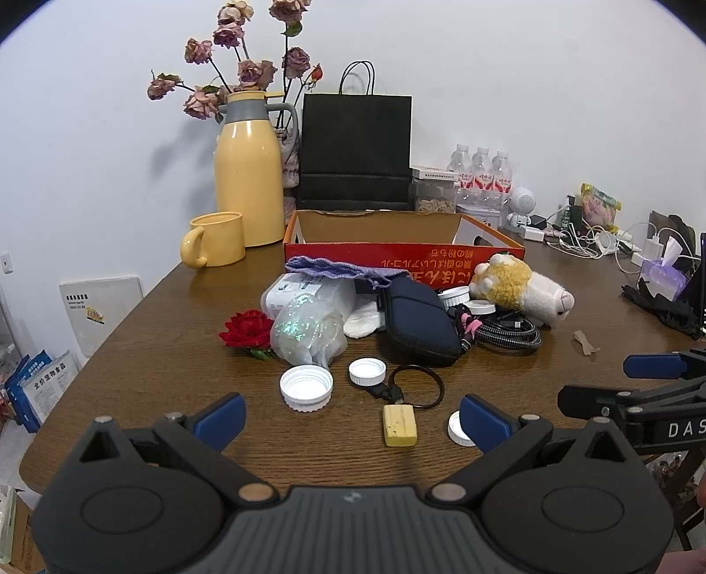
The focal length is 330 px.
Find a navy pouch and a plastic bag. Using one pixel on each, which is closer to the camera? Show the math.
Navy pouch: at (420, 327), depth ~ 29.0 cm
Plastic bag: at (307, 330), depth ~ 25.9 cm
Compare the depths: 25.9 < 29.0
Answer: plastic bag
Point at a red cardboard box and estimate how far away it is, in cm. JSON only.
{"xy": [440, 247], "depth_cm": 39.7}
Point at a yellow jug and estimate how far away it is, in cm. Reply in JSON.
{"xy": [246, 158], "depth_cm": 52.6}
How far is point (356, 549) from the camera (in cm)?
4.4
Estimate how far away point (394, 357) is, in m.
0.305
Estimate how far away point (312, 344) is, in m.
0.256
